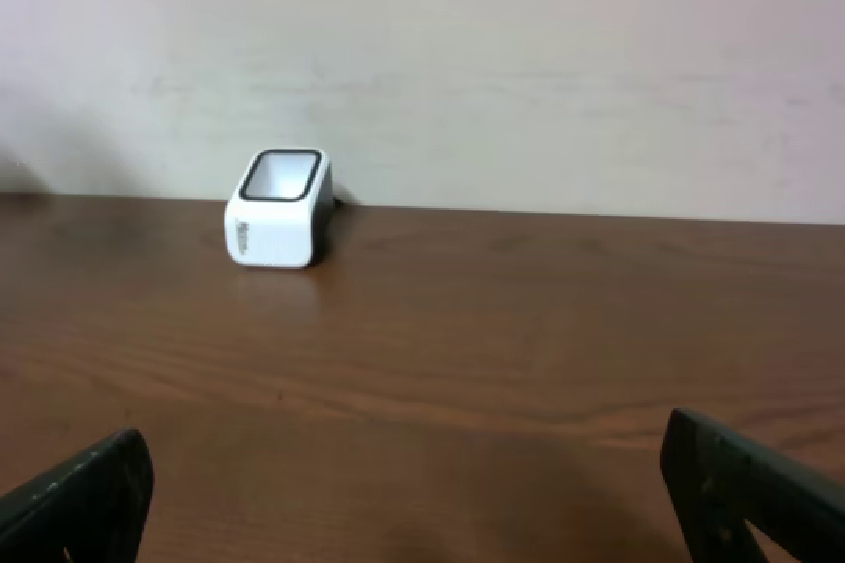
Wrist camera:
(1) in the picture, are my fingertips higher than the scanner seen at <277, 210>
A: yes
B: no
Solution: B
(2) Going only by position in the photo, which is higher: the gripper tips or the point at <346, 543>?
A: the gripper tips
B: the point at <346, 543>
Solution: A
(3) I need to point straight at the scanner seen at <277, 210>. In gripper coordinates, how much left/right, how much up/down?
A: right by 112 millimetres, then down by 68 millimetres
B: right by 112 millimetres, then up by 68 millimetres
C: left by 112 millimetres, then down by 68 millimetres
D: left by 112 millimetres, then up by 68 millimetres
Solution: C
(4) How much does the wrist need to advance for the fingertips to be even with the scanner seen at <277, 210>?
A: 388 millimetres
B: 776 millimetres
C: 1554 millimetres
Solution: A
